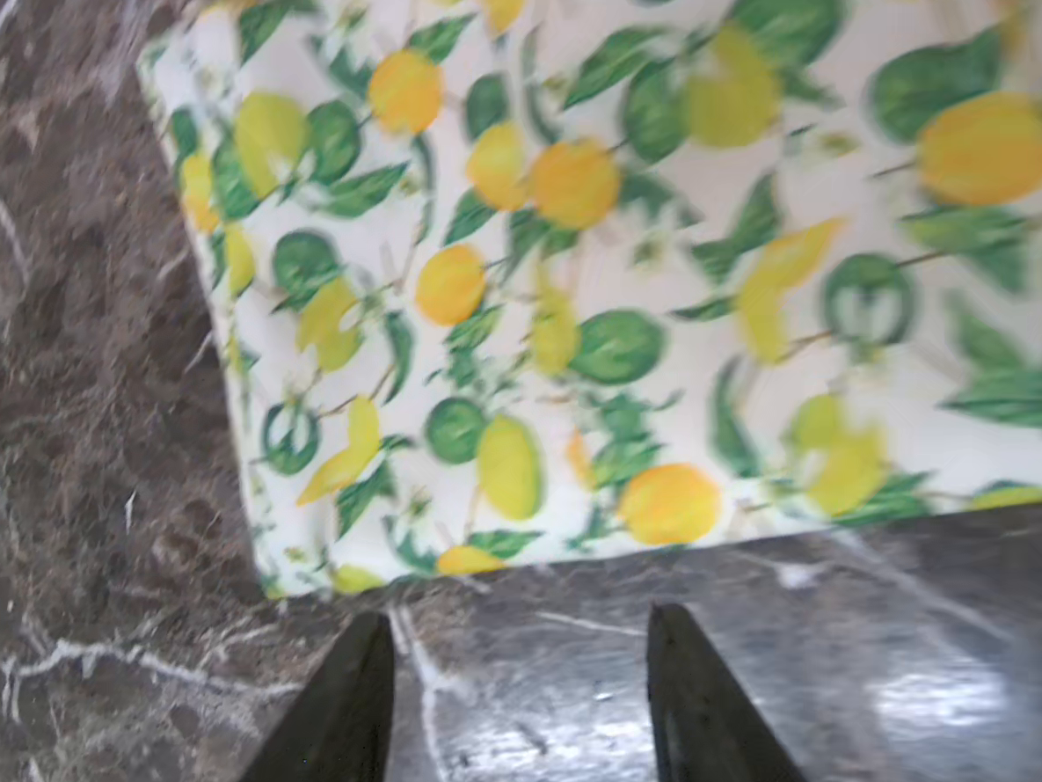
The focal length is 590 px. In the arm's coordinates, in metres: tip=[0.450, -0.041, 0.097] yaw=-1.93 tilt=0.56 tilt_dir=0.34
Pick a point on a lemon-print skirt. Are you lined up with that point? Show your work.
Lemon-print skirt: at (641, 163)
Going straight down, the gripper lands at: (599, 513)
Error right in the image ~ 0.008 m
Error up in the image ~ 0.080 m
Image right, in the arm's axes = (cos(yaw), sin(yaw)) = (cos(-1.93), sin(-1.93)) = (-0.352, -0.936)
Image up, in the arm's axes = (-sin(yaw), cos(yaw)) = (0.936, -0.352)
Move = error right * image right + error up * image up = 0.008 * (-0.352, -0.936) + 0.080 * (0.936, -0.352) = (0.072, -0.036) m
New position = tip + move = (0.450, -0.041) + (0.072, -0.036) = (0.522, -0.077) m
Distance to move = sqrt(0.072**2 + (-0.036)**2) = 0.080 m
Lined up (within 0.02 m)? 0.080 >= 0.02, so no
